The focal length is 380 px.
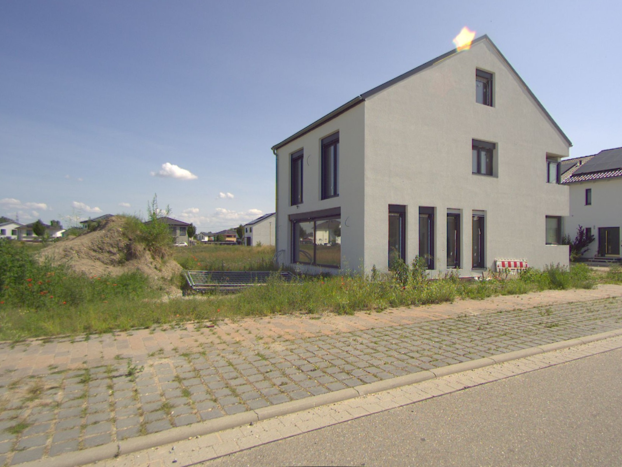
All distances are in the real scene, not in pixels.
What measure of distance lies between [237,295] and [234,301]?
0.67 ft

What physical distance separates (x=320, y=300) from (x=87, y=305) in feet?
14.4

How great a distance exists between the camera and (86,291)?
8.56 m

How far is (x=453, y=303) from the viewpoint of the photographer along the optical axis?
26.4 feet

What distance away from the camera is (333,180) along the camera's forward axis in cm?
1502

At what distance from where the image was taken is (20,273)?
7.66 m

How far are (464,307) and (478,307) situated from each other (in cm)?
29

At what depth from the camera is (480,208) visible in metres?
15.6

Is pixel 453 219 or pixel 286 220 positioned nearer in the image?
pixel 453 219

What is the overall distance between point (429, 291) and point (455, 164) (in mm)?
8020

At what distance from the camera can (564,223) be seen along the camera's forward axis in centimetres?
3026

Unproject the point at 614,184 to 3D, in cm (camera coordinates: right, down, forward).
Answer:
(2220, -346, 2716)

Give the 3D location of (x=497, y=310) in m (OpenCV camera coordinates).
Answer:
(3.65, 1.45, 7.32)

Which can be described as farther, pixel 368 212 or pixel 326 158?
pixel 326 158

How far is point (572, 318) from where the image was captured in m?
6.63

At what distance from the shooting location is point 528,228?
55.2 feet

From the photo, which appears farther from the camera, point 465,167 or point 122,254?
point 465,167

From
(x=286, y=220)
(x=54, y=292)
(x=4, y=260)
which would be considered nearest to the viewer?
(x=4, y=260)

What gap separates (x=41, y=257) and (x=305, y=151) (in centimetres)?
1048

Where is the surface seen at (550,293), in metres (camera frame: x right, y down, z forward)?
(6.12, 1.46, 9.51)

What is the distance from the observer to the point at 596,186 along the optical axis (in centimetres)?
2818

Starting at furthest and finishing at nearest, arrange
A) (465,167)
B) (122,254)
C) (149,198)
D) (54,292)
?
(465,167) > (149,198) > (122,254) > (54,292)

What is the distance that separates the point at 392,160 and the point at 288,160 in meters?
6.57
